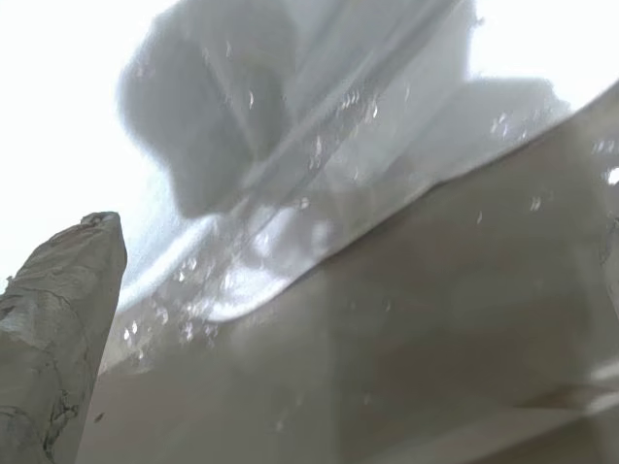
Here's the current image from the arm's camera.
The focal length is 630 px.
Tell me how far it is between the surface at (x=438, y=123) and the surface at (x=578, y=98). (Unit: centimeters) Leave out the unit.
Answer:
5.4
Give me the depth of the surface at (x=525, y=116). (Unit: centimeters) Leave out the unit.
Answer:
25.2
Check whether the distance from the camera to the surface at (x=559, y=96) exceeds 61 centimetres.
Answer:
No.
